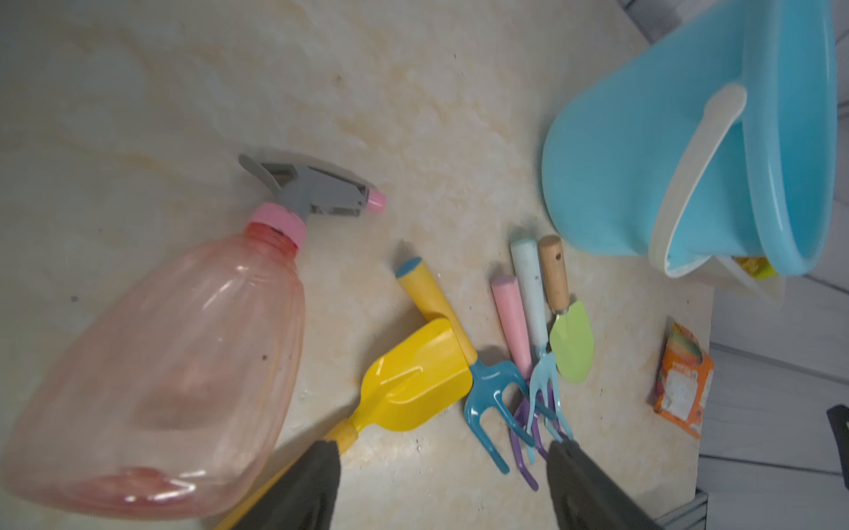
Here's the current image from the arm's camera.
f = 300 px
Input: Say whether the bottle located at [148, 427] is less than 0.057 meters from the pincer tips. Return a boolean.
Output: False
